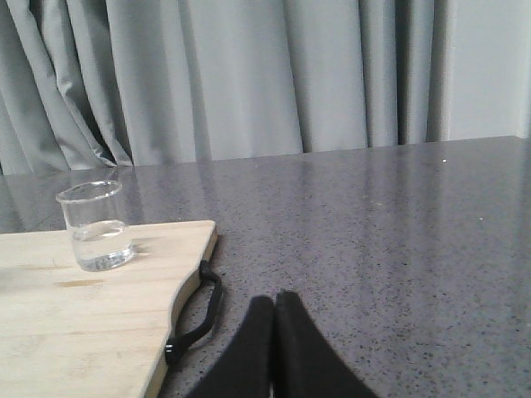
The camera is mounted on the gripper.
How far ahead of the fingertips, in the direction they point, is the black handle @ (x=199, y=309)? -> 6.9 in in the pointing direction.
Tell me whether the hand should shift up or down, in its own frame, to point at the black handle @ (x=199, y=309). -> It's down in the gripper's frame.
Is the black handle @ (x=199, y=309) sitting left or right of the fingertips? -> Going by the photo, left.
